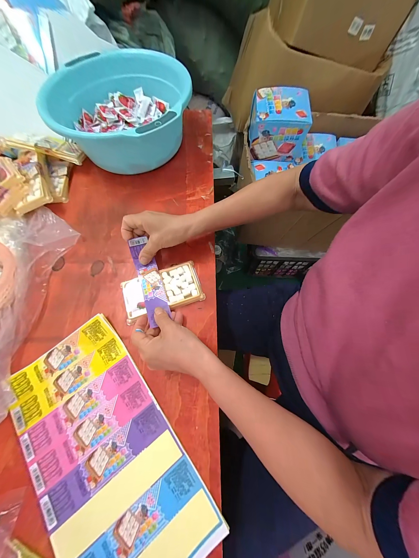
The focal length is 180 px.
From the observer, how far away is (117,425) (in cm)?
25.9

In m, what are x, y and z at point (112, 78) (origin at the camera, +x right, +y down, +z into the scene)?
(-0.233, -0.485, 0.435)

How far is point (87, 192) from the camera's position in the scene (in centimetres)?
40.7

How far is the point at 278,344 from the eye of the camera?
367mm

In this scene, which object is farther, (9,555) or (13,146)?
(13,146)

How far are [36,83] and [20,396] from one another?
67.5 cm

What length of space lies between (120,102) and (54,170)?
0.780 feet

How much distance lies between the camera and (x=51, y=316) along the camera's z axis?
31.8cm

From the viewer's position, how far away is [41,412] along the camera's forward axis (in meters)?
0.262

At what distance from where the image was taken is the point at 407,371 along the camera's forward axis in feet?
0.501

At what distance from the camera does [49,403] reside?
0.268m

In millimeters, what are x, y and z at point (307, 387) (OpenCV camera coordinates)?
(158, 175, 291)

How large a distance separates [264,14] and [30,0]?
2.043 ft

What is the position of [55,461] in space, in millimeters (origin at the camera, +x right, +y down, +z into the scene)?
(-206, 243, 241)

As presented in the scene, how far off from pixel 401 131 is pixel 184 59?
3.890 ft

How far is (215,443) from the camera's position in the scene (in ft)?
0.829

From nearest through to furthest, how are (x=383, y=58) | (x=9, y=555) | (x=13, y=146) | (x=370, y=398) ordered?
(x=370, y=398) → (x=9, y=555) → (x=13, y=146) → (x=383, y=58)

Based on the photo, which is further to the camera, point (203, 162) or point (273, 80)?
point (273, 80)

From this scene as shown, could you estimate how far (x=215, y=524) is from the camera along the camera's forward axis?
221 millimetres

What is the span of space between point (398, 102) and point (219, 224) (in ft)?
3.601

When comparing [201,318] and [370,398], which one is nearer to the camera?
[370,398]

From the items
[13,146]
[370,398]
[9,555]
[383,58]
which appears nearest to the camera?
[370,398]

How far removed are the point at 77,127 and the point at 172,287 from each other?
1.447ft
